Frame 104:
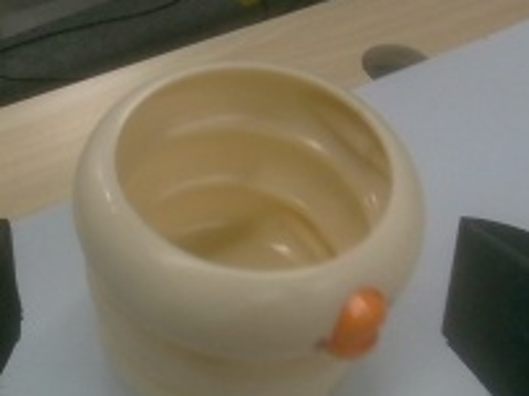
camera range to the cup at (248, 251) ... 220 mm
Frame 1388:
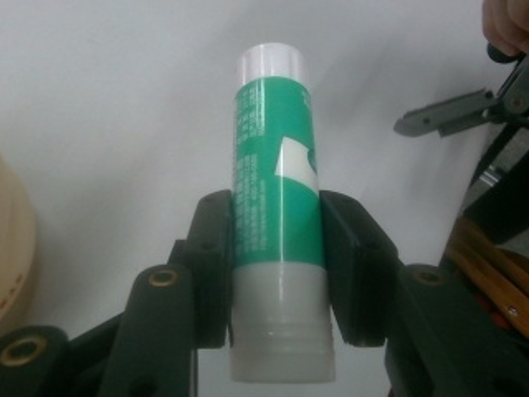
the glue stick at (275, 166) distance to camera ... 88 mm
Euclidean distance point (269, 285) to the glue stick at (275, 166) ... 29 mm
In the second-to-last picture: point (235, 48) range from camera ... 390 mm
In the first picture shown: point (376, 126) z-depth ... 178 mm
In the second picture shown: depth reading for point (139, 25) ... 227 mm
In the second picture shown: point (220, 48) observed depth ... 239 mm
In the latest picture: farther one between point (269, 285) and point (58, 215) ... Point (58, 215)
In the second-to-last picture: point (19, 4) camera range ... 1451 mm
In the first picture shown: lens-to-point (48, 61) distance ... 1345 mm
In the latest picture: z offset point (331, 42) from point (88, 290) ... 121 mm
